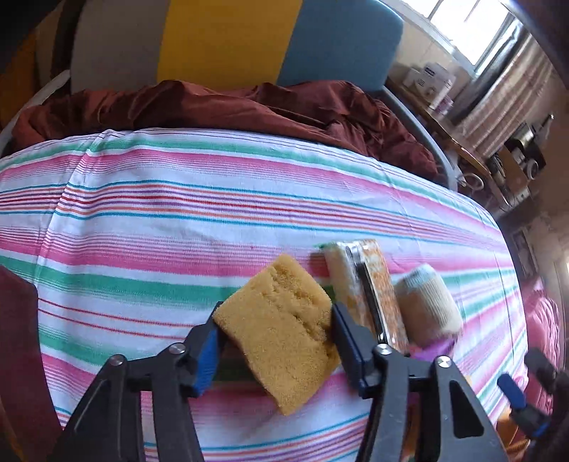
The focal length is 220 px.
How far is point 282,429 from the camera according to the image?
9.8cm

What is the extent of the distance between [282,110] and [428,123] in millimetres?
692

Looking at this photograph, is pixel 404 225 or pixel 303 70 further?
pixel 303 70

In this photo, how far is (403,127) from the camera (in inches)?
16.72

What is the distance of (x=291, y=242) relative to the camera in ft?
0.521

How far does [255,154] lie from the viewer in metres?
0.189

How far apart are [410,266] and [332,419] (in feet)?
0.513

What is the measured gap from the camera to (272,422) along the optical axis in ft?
0.325

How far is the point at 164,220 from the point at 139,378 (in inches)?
4.19

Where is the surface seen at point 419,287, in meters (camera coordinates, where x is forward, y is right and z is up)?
(0.139, 0.105, -0.030)

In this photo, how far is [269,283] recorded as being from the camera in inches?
4.30

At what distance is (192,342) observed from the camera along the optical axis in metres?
0.079

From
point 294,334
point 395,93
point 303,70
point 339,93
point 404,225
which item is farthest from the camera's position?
point 395,93

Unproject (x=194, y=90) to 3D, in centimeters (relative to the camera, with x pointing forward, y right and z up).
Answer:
(17.6, -9.1, 16.8)

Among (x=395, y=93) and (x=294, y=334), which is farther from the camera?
(x=395, y=93)

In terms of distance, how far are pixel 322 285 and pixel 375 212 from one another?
0.107 metres

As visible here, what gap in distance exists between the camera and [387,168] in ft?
0.845

